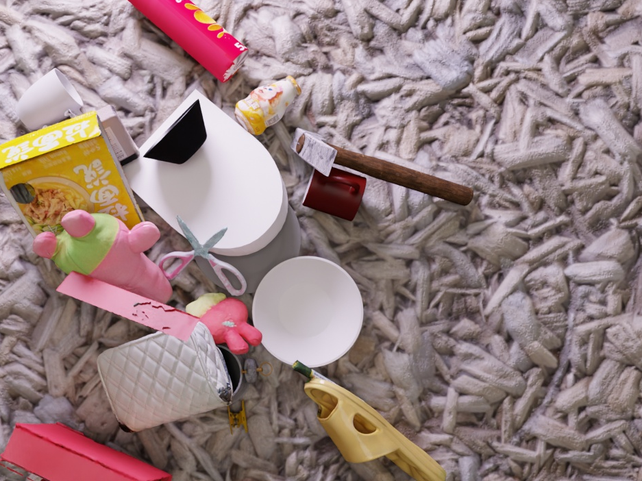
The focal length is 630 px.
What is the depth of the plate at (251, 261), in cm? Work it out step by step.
Edges: (205, 275), (298, 221)
Physical size: about 17.6 cm
Size in pixels = sqrt((298 - 205)^2 + (275 - 221)^2) = 108 px
Distance = focal length * physical size / size in pixels = 630 * 17.6 / 108 = 102.7 cm
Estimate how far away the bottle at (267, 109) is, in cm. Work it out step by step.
Edges: (240, 125), (296, 82)
Physical size: about 11.3 cm
Size in pixels = sqrt((296 - 240)^2 + (125 - 82)^2) = 71 px
Distance = focal length * physical size / size in pixels = 630 * 11.3 / 71 = 100.3 cm
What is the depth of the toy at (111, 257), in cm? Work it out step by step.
Edges: (32, 242), (171, 286)
Physical size: about 22.1 cm
Size in pixels = sqrt((171 - 32)^2 + (286 - 242)^2) = 146 px
Distance = focal length * physical size / size in pixels = 630 * 22.1 / 146 = 95.4 cm
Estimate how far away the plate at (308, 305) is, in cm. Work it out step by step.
Edges: (252, 311), (363, 311)
Physical size: about 17.9 cm
Size in pixels = 363 - 252 = 111 px
Distance = focal length * physical size / size in pixels = 630 * 17.9 / 111 = 101.6 cm
